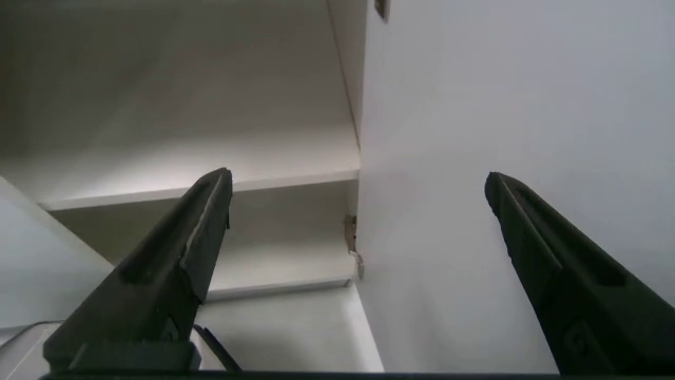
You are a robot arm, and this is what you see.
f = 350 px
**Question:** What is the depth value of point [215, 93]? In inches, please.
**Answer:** about 20.3 in

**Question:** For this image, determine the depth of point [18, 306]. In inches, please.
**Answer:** about 24.0 in

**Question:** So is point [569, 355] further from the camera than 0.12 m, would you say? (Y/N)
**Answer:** N

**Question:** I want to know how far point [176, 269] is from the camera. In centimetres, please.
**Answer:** about 8.3 cm

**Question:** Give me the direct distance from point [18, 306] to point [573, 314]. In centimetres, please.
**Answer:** about 83.1 cm

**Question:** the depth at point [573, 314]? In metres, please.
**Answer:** about 0.078 m

